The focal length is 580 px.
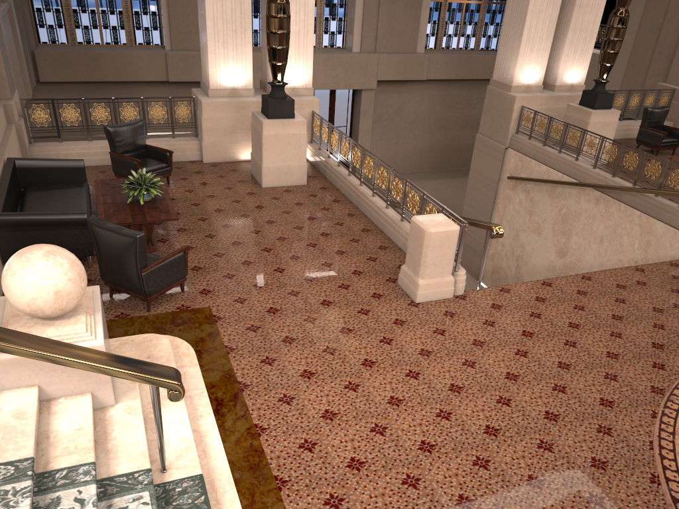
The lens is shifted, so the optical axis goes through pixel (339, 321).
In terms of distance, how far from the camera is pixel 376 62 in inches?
650

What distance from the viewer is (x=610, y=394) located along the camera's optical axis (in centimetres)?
498

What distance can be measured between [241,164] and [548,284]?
5453 millimetres

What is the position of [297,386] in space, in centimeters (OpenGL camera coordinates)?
(-35, -54, -481)

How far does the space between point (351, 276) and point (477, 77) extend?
14025 millimetres

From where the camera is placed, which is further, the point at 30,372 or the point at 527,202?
the point at 527,202

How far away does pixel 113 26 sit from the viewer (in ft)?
48.0

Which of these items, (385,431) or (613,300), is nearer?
(385,431)

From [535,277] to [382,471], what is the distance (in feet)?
27.2

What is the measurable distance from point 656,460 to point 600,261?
610cm

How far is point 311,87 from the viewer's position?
32.3ft

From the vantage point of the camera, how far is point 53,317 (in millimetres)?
3827

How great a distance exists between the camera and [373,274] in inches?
259

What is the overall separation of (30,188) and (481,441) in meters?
6.01

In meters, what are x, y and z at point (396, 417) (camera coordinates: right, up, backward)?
(0.44, -0.75, -4.57)

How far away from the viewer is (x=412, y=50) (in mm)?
17043

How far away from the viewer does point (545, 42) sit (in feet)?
36.1

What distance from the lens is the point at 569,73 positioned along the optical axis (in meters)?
11.5

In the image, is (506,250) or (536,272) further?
(506,250)

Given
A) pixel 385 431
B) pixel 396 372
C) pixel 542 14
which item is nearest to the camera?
pixel 385 431

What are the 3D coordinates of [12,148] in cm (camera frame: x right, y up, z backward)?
(-438, 232, -781)

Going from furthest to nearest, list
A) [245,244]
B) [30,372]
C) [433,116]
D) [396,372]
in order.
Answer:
[433,116] → [245,244] → [396,372] → [30,372]

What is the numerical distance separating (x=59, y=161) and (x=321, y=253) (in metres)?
3.47
